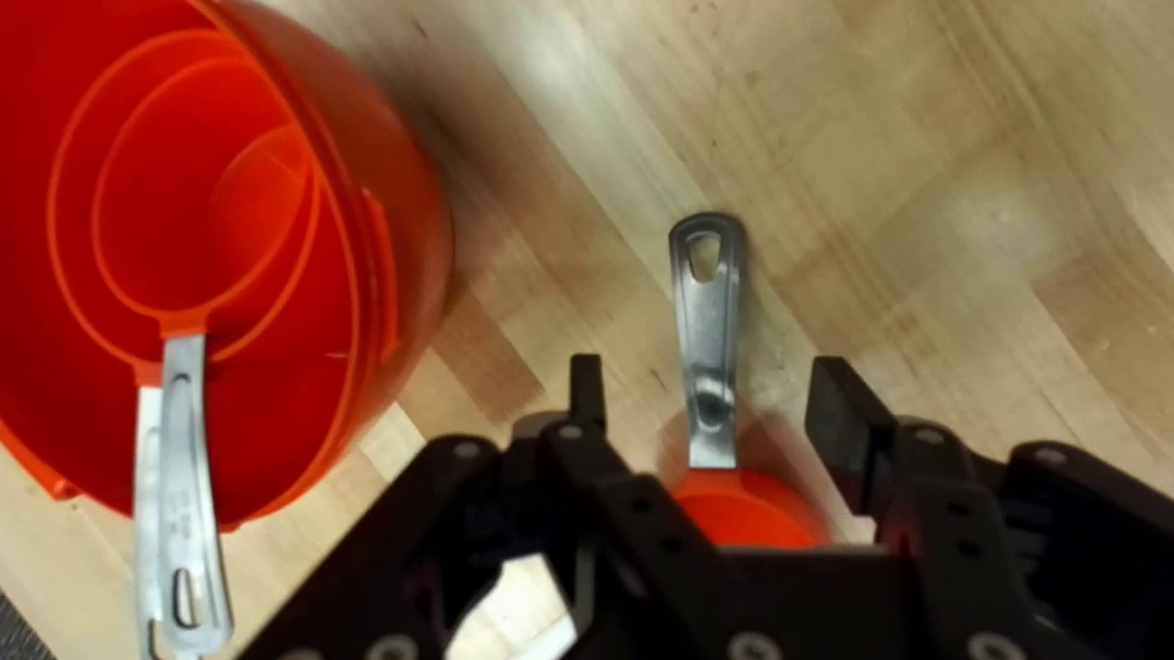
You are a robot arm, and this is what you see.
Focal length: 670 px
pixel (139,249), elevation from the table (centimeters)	5.4
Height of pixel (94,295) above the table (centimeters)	6.8
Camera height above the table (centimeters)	19.7
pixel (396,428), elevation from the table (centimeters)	0.0
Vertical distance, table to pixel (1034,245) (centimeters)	0.0
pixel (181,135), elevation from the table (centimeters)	3.5
